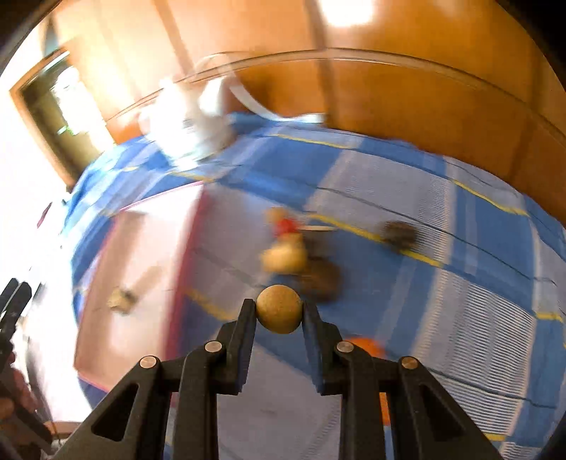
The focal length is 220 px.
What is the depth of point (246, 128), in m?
0.443
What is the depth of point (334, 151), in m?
0.325
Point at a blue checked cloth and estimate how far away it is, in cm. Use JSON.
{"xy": [445, 313], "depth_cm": 16.0}
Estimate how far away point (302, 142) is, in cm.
35.6
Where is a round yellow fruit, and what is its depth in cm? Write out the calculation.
Pixel: (278, 304)
Opposite edges: (256, 309), (302, 309)
Size in pixels = 302 - 256 = 46 px
Real size: about 2.4 cm
Distance from the camera = focal length * real size / size in pixels = 220 * 2.4 / 46 = 11.5 cm
